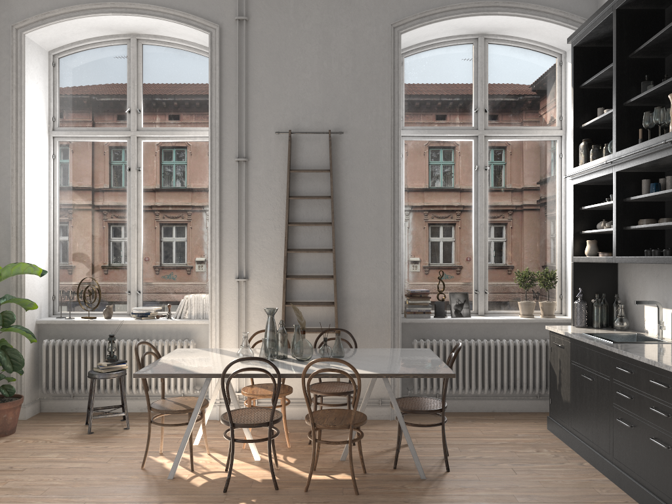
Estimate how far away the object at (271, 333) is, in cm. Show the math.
Opposite edges: (270, 307), (270, 358)
True span: about 40.7 cm
Span in the image = 358 - 307 = 51 px
Focal length: about 580 px
Depth = focal length * true span / span in the image = 580 * 40.7 / 51 = 462.9 cm
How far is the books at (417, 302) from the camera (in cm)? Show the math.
Opposite edges: (407, 301), (430, 301)
True span: about 24.1 cm
Span in the image = 430 - 407 = 23 px
Depth = focal length * true span / span in the image = 580 * 24.1 / 23 = 607.7 cm
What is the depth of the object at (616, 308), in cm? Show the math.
Opposite edges: (615, 294), (613, 326)
True span: about 28.0 cm
Span in the image = sqrt((615 - 613)^2 + (326 - 294)^2) = 32 px
Depth = focal length * true span / span in the image = 580 * 28.0 / 32 = 507.5 cm
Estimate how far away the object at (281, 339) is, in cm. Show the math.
Opposite edges: (282, 319), (281, 359)
True span: about 31.1 cm
Span in the image = sqrt((282 - 281)^2 + (359 - 319)^2) = 40 px
Depth = focal length * true span / span in the image = 580 * 31.1 / 40 = 450.9 cm
